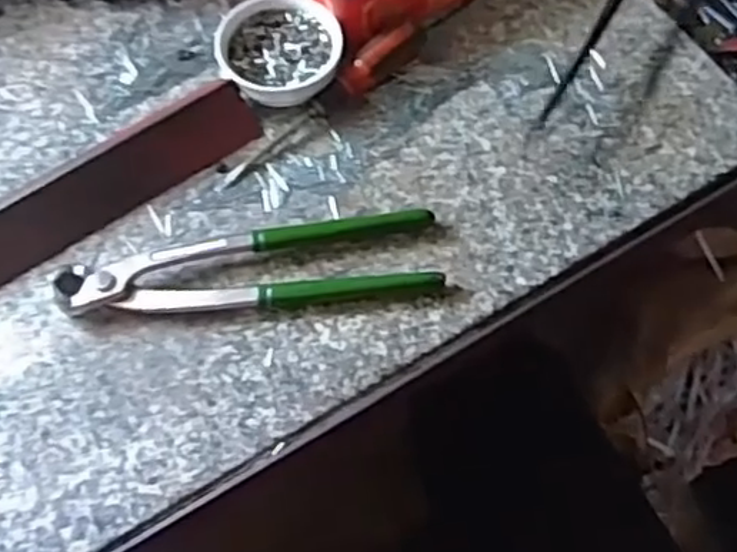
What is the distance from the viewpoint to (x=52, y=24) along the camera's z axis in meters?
0.578

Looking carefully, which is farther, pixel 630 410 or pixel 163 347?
pixel 630 410

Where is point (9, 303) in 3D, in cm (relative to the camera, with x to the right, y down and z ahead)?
(-19.2, 1.5, 48.5)

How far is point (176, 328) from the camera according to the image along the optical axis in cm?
47.3

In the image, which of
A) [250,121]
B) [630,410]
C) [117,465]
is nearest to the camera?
[117,465]

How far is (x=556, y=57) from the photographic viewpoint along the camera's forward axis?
550 mm

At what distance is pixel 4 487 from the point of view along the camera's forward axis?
44.0 cm

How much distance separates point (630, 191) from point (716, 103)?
89mm

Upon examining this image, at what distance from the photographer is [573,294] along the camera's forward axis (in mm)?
1045

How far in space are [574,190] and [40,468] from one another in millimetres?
320

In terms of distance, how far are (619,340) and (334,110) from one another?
0.591 metres

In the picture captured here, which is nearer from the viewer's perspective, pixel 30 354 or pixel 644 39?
pixel 30 354

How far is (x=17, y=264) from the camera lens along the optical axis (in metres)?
0.513

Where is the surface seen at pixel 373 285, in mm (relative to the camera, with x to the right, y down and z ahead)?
(3, 5, 475)

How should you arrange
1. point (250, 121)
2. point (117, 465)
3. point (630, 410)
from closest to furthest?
1. point (117, 465)
2. point (250, 121)
3. point (630, 410)

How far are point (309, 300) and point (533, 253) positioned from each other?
0.414ft

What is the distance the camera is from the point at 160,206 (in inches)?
20.12

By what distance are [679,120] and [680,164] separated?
33 mm

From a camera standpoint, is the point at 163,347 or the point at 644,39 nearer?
the point at 163,347

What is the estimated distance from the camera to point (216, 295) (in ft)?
1.567

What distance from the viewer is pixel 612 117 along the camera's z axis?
529 mm

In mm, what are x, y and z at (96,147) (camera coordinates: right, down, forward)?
(-160, -76, 530)

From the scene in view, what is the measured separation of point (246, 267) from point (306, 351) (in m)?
0.063
